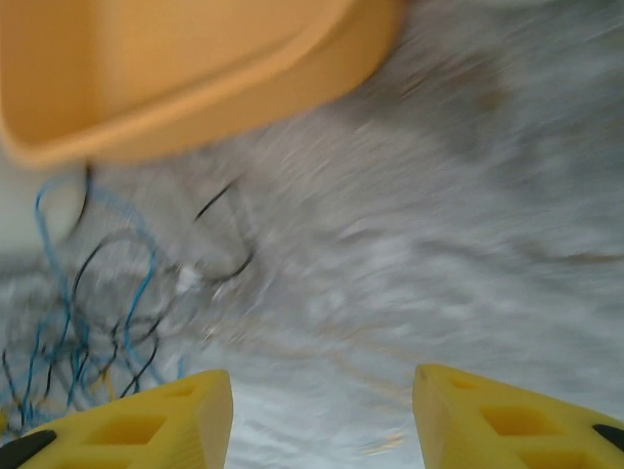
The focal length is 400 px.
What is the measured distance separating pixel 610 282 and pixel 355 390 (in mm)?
120

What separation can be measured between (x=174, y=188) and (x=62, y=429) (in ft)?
0.704

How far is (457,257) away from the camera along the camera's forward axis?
17.8cm

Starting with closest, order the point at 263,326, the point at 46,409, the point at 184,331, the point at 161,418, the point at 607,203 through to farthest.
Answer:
the point at 161,418 < the point at 607,203 < the point at 263,326 < the point at 184,331 < the point at 46,409

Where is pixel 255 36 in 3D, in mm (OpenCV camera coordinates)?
(-33, -117, 235)

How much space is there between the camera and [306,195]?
218mm

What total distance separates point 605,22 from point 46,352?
1.362ft

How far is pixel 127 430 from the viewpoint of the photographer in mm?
72

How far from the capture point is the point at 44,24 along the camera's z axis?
26.6 cm

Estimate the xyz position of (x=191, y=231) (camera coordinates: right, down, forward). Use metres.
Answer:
(-0.077, -0.002, 0.256)

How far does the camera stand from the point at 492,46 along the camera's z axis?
0.176 m

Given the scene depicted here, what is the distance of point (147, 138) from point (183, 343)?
12.9cm

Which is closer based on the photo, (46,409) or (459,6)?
(459,6)

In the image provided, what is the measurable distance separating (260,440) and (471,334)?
0.131m

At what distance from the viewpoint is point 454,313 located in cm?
17.7

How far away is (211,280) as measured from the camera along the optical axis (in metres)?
0.246

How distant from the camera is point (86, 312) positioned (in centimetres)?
30.3

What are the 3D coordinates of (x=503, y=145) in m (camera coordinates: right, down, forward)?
(0.083, -0.039, 0.172)

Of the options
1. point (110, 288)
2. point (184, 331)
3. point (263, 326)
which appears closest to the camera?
point (263, 326)

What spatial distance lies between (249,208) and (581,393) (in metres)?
0.182

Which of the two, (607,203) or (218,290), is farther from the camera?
(218,290)

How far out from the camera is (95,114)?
282 mm

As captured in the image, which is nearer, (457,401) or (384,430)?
(457,401)
